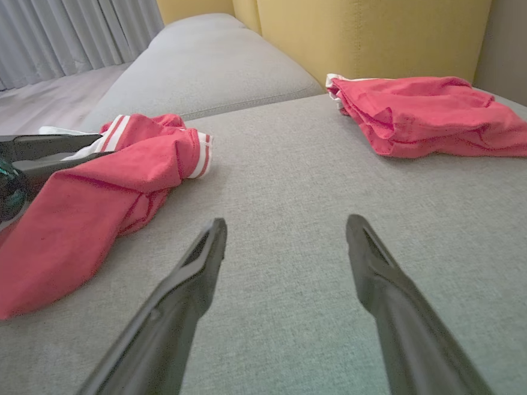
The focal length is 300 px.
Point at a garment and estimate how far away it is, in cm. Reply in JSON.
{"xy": [39, 254], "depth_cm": 19.1}
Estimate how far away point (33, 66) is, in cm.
303.5
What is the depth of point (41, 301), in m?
0.188
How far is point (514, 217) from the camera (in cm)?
21.3
